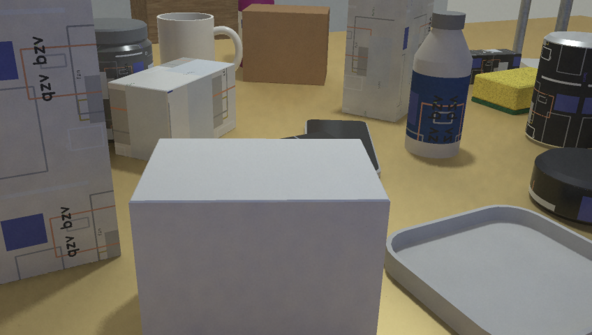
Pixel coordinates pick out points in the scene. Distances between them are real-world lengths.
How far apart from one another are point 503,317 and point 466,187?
182 millimetres

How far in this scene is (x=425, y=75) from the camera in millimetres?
510

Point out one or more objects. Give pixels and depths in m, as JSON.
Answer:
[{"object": "bottle", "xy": [439, 88], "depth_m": 0.508}, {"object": "box", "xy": [259, 237], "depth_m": 0.253}]

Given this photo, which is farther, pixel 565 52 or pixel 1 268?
pixel 565 52

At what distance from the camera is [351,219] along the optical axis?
0.827ft

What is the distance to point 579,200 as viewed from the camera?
41.0 centimetres

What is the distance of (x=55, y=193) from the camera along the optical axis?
32.7cm

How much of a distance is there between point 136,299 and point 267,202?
0.126 m

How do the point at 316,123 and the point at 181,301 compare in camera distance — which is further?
the point at 316,123

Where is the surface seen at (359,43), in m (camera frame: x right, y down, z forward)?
(0.072, -0.140, 0.620)

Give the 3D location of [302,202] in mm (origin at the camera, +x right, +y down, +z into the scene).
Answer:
(3, 16, 247)

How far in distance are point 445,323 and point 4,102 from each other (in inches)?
10.64

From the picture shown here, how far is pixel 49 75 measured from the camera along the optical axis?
301 millimetres

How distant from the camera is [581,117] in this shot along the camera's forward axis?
0.542 meters

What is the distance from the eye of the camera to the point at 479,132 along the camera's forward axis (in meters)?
0.609

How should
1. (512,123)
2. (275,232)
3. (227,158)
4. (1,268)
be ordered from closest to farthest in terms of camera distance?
(275,232), (227,158), (1,268), (512,123)

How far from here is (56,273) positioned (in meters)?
0.343

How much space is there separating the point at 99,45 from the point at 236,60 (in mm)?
239
